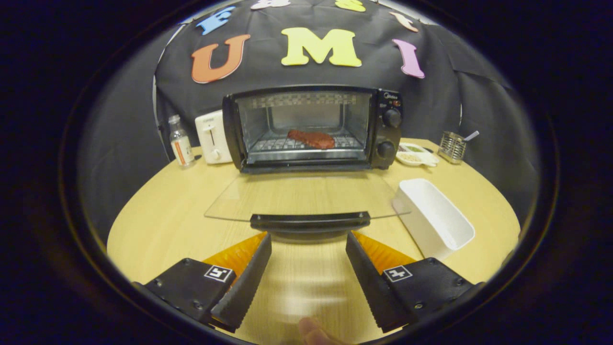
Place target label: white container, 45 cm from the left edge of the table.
Quick check: how far is the white pop-up toaster located at <211, 136> from the shallow white dish located at <415, 154>? A rough figure will do.

578 mm

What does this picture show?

It shows a gripper in front of an open countertop oven on a wooden table, with colourful letters on a dark backdrop.

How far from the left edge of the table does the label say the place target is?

The label says 45 cm.

Let me know the depth of the point at <250, 208>. A rough figure will do.

229 mm

Can you tell if the white rectangular tub located at <433, 215> is more than 100 mm away from the camera? True or false?

true

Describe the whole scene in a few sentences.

A black countertop oven stands open on a light wooden table, with a reddish-brown piece of food inside. Around it are a bottle, a white appliance, a white rectangular container and a metal holder, and colourful letters hang on the dark cloth behind. Two gripper jaws reach in from the bottom of the view.

Let me know the depth of the white pop-up toaster located at <211, 136>. A rough figure will do.

326 mm

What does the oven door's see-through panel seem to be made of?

It seems to be made of clear glass.

